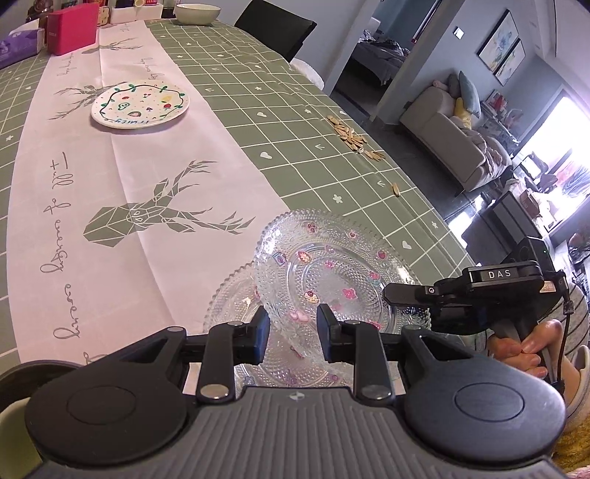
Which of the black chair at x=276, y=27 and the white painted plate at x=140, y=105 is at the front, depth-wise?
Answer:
white painted plate
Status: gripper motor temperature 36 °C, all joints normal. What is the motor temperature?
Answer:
The gripper motor temperature is 36 °C.
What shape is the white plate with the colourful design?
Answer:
Round
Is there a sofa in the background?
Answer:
Yes, there is a light-coloured sofa in the background.
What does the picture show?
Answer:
A black gripper reaches over a table with a green patterned cloth and a pale runner, while a hand-held device grips one of the clear decorated plates.
